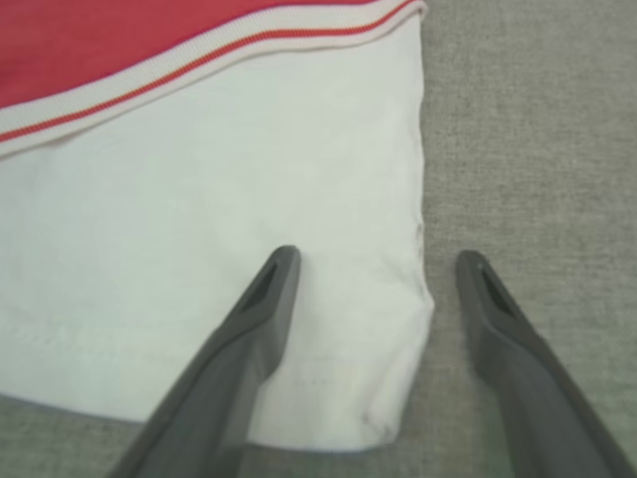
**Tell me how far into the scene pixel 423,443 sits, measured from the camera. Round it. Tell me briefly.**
8 cm or so.

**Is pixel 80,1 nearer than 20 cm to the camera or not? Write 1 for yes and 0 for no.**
1

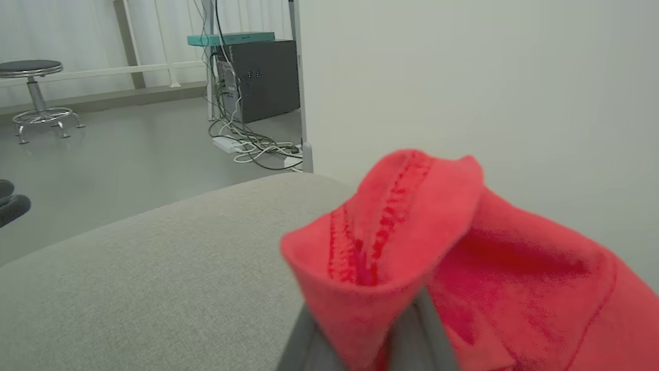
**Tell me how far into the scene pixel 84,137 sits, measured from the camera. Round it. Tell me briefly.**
226 cm or so.

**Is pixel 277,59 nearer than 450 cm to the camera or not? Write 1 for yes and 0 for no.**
1

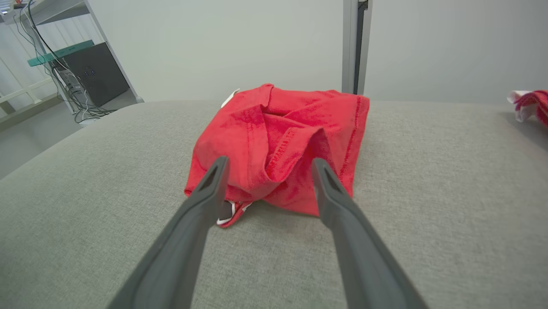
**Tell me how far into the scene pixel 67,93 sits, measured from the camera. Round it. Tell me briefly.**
174 cm or so.

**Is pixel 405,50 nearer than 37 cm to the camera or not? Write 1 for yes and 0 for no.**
0

